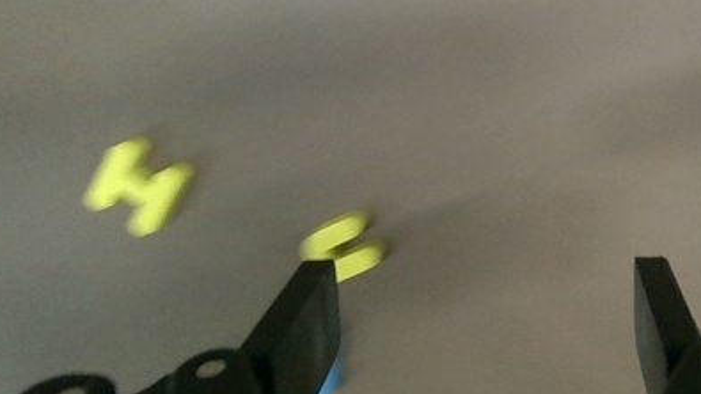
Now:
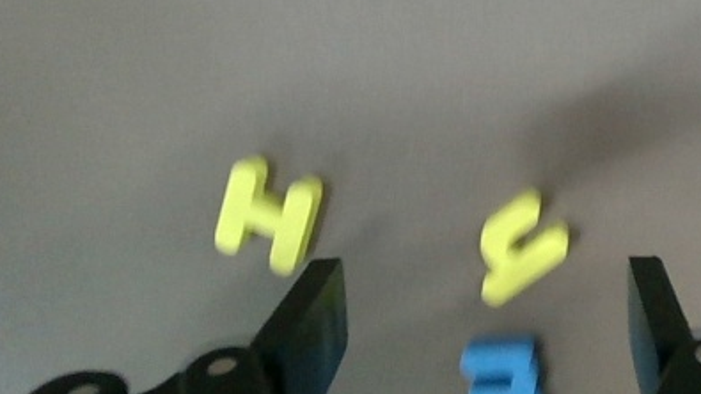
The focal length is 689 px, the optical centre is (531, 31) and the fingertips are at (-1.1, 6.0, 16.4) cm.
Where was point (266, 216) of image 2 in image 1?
[137, 187]
